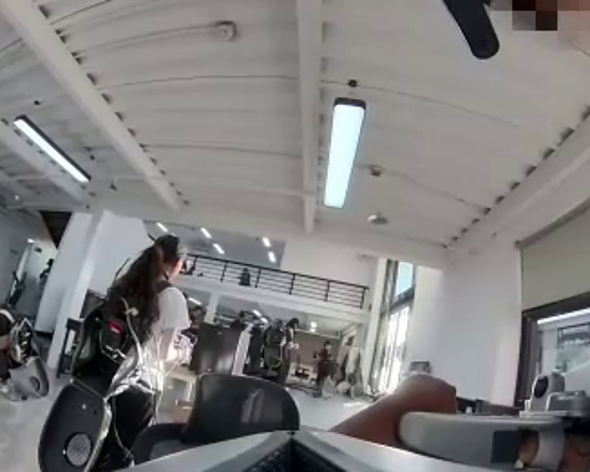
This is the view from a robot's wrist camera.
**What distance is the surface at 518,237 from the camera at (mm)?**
2504 millimetres

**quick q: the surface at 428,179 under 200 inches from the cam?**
yes

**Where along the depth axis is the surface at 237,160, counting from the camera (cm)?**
306.9 centimetres

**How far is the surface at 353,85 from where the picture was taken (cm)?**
195.7 centimetres

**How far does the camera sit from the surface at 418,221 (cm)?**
338.3 centimetres

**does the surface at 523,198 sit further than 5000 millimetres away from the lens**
no

